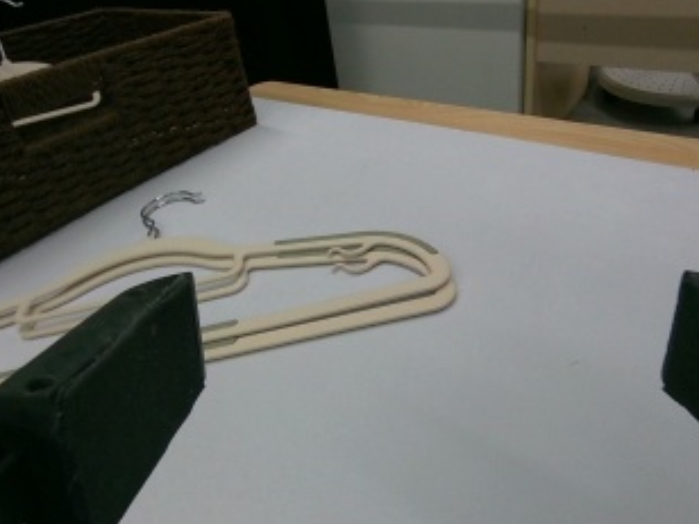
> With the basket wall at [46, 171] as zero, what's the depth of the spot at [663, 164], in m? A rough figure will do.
-0.06
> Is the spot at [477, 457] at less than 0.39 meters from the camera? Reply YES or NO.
YES
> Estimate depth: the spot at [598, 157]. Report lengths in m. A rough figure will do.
0.39
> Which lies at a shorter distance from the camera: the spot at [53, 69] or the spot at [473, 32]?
spot at [53, 69]
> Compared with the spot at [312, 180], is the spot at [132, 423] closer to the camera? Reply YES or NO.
YES
